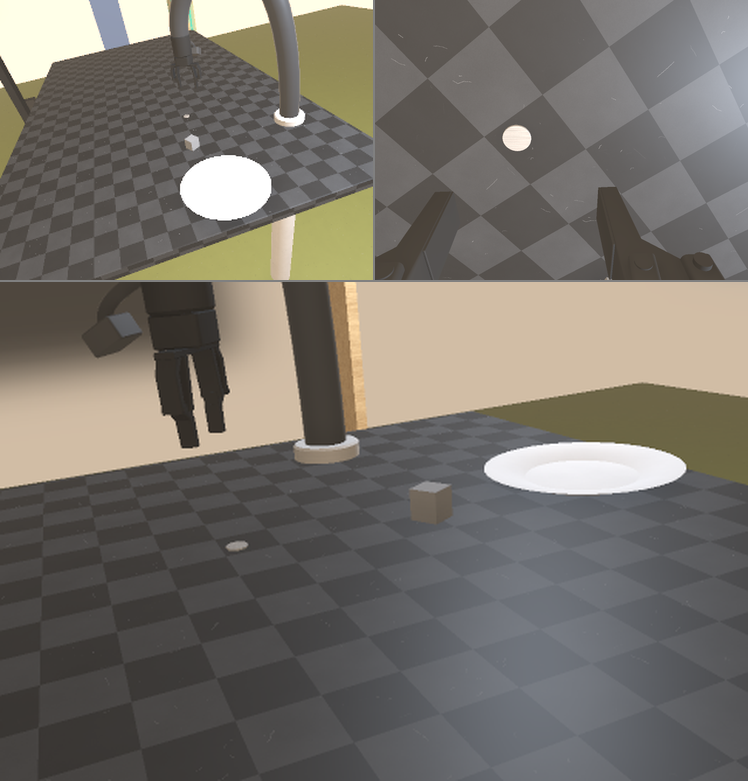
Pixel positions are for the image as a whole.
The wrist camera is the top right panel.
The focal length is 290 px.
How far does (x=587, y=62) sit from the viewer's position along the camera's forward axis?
185 mm

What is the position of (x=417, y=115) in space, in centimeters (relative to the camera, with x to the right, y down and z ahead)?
(-9.8, -1.7, 19.7)

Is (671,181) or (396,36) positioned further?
(671,181)

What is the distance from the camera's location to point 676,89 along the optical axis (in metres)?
0.196

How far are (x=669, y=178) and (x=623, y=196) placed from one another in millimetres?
39

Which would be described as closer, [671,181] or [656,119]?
[656,119]

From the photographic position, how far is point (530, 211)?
240mm

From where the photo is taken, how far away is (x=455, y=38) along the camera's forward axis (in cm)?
17.5

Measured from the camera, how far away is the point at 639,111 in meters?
0.202

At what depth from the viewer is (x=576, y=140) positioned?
0.211m

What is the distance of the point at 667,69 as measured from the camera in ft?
0.620

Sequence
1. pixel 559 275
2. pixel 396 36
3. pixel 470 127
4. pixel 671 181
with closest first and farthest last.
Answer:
pixel 396 36 → pixel 470 127 → pixel 671 181 → pixel 559 275

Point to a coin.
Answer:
[516,138]

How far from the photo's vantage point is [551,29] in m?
0.175

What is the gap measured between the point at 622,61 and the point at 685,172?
0.344 feet

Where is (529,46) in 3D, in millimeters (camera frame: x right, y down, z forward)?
(-20, -58, 179)

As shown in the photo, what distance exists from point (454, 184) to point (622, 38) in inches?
6.32

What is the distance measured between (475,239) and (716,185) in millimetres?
207
